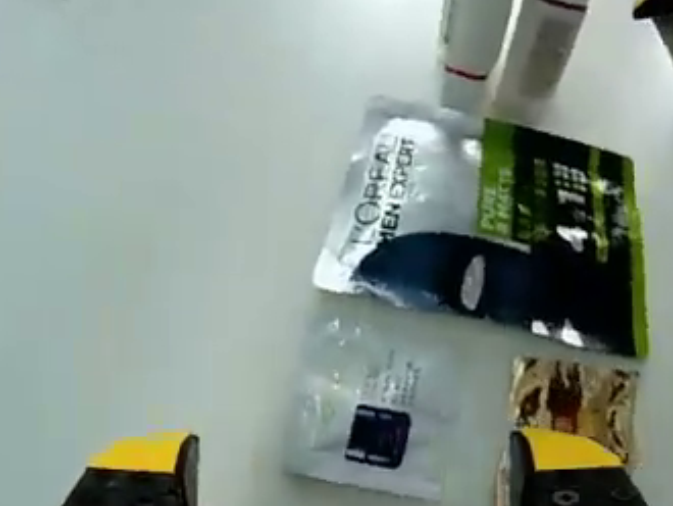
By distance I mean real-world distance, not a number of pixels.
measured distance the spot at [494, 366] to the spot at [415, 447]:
46 mm.
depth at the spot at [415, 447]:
151 mm.
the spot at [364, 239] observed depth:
192 mm.
